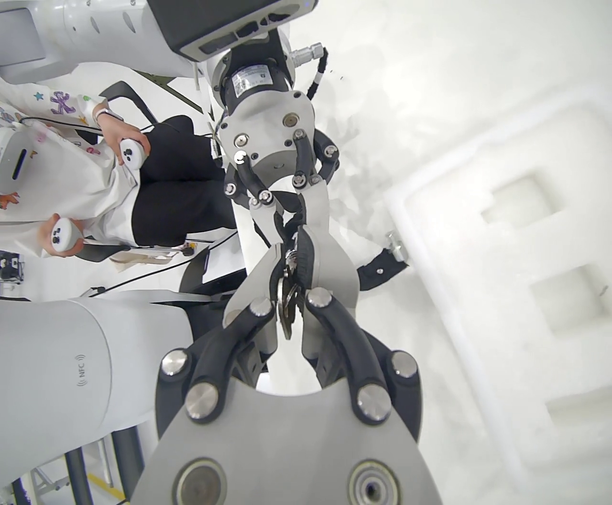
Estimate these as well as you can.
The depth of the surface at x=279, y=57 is 7 inches.
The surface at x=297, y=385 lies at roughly 13 inches from the camera.
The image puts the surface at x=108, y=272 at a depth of 79 inches.
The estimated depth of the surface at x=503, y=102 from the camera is 8 inches.
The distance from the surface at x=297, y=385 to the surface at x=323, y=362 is 12 inches.
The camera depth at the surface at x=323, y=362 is 3 inches.
